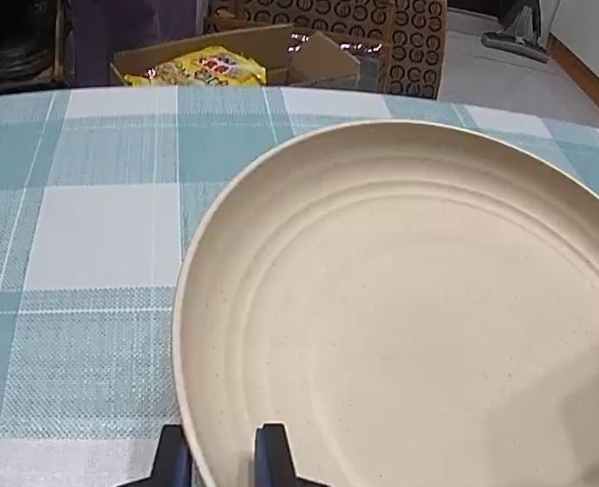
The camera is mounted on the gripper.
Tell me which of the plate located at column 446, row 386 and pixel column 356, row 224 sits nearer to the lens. the plate located at column 446, row 386
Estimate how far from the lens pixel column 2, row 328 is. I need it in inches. approximately 8.2 in
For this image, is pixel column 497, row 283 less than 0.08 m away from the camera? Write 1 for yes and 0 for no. 0
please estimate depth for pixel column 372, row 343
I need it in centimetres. approximately 16.7 cm
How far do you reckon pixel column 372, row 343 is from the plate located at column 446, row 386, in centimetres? approximately 2.8 cm
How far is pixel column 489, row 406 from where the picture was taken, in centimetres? approximately 16.2 cm
